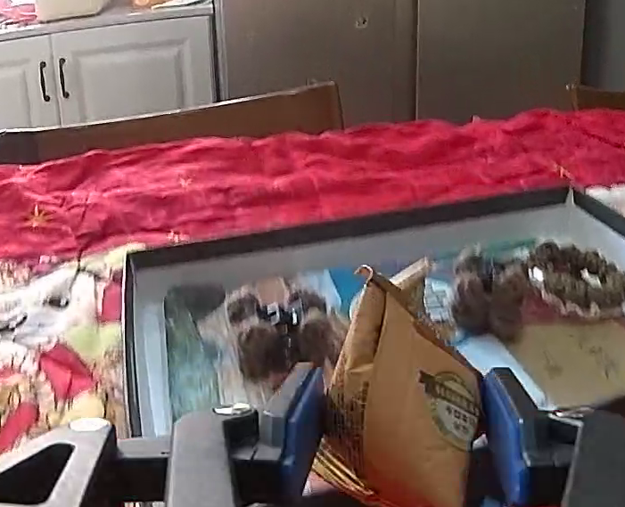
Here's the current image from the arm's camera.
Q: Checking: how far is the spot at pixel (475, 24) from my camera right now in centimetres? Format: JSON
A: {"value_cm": 148.4}
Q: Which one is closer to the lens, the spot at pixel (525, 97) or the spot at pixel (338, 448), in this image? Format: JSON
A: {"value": "spot at pixel (338, 448)"}
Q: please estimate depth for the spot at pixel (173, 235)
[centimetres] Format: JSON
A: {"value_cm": 50.9}
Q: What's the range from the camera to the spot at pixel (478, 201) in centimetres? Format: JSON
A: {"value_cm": 44.6}
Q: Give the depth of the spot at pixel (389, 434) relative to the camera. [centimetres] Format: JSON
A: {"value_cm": 13.3}
